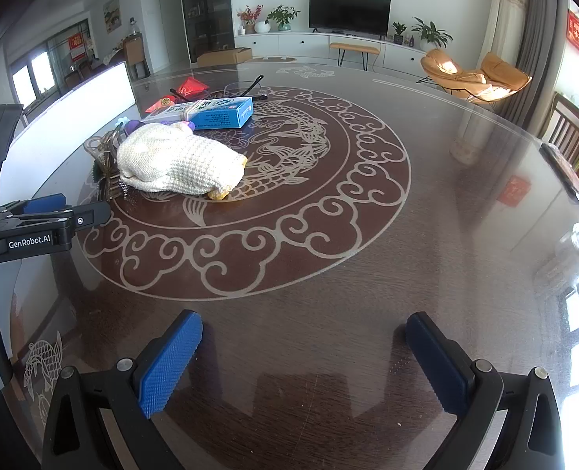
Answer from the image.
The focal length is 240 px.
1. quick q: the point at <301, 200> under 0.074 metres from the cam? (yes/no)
no
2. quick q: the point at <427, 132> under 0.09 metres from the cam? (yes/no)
no
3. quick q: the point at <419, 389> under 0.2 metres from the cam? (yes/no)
yes
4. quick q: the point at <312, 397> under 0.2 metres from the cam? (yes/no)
yes
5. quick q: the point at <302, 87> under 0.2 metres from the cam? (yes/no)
no
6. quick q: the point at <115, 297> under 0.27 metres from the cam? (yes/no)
yes
